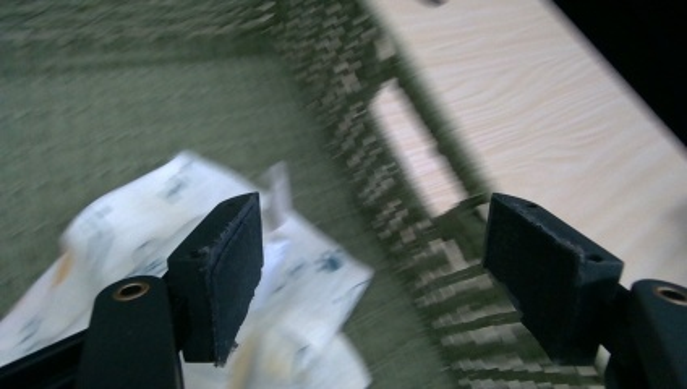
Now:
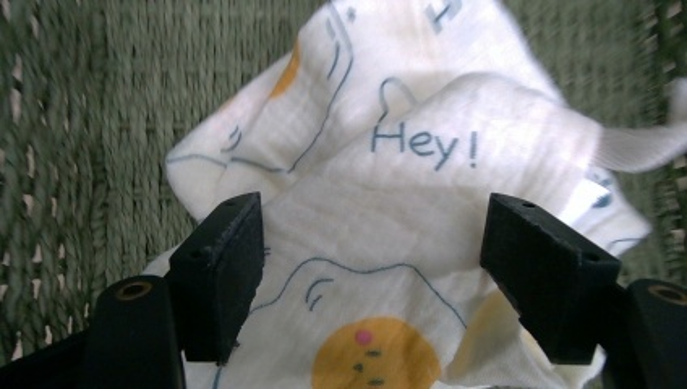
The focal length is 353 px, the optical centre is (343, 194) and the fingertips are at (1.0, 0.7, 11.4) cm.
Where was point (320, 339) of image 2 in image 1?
out of view
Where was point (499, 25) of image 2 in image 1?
[223, 183]
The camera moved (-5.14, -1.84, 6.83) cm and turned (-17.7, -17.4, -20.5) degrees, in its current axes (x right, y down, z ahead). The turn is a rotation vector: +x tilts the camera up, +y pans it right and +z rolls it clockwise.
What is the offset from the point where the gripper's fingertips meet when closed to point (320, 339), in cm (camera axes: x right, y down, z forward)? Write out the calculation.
In image 1: out of view, so can't triangulate
Depth: about 11.0 cm
Right of the camera = (x - centre x) * depth / focal length = (320 - 343) * 11.0 / 353 = -0.7 cm
Down from the camera = (y - centre y) * depth / focal length = (339 - 194) * 11.0 / 353 = 4.5 cm
Offset = (right, down, depth) - fingertips = (-0.7, 4.5, 11.0) - (1.0, 0.7, 11.4) = (-1.7, 3.8, -0.4) cm
If I closed now, would that point be between the fingertips? no
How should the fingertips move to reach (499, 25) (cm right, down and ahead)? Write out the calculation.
In image 1: (223, 183)
Lens distortion: small
Corrected for the turn = (223, 183) rotated by (17.7, 17.4, 20.5) degrees = (360, 50)
Parallax in x = 360 - 499 = -139 px
Pixels from centre = 360 - 343 = 17 px
Depth = (focal length * move right - pixels from centre * move ahead) / parallax = (353 * (-5.14) - 17 * 6.83) / (-139) = (-1814.42 - 116.11) / (-139) = -1930.53 / (-139) = 13.9 cm
Right of the camera: about 6.2 cm
Down from the camera: about -6.8 cm
Offset = (right, down, depth) - fingertips = (6.2, -6.8, 13.9) - (1.0, 0.7, 11.4) = (5.2, -7.5, 2.5) cm
If I closed now, would that point be between the fingertips? no
